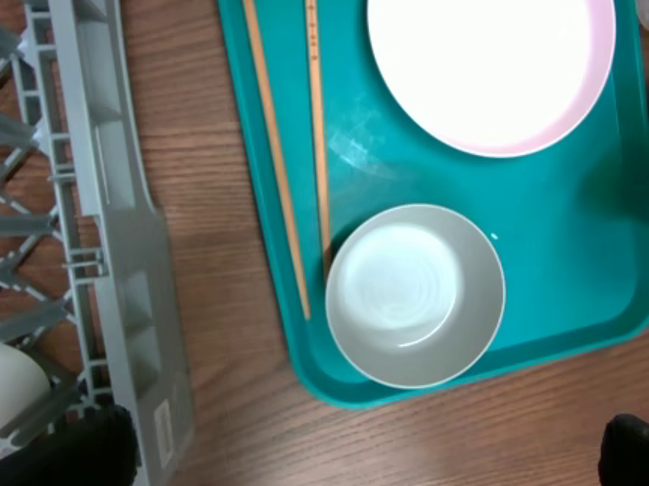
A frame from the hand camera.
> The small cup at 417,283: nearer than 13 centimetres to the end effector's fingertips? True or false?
False
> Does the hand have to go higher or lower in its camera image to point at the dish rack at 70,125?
Needs to go up.
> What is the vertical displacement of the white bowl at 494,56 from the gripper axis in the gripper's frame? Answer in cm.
Looks like 5.0 centimetres up.
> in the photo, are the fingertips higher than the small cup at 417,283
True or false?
False.
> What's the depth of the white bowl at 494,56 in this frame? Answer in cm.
Maybe 35.7 centimetres.
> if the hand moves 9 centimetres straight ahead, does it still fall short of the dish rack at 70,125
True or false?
True
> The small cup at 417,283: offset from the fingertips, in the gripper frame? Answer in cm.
You'd move 3.5 centimetres right, 10.0 centimetres down and 24.5 centimetres forward.
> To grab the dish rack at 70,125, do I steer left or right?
Left.
